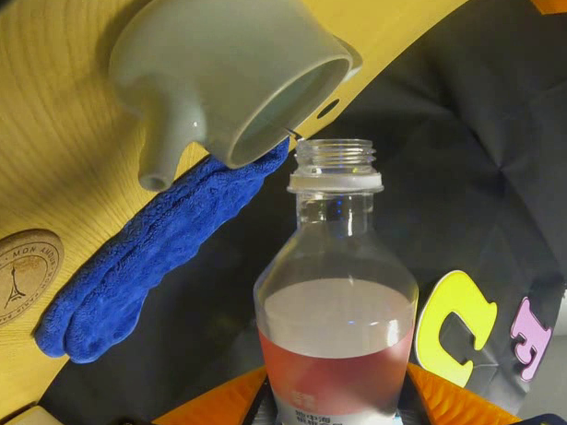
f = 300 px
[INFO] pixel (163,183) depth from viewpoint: 82 mm.
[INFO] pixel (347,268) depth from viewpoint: 87 mm.
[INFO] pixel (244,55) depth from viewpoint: 79 mm.
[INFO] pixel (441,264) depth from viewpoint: 602 mm.
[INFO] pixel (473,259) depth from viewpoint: 641 mm.
